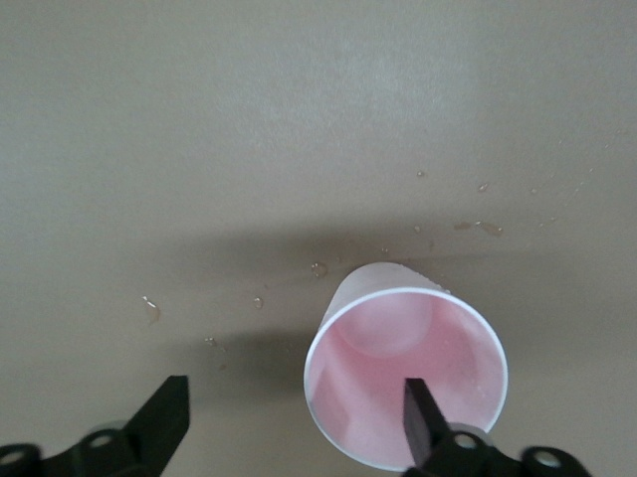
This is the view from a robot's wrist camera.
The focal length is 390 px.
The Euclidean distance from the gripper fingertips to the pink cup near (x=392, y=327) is 8.2 centimetres.
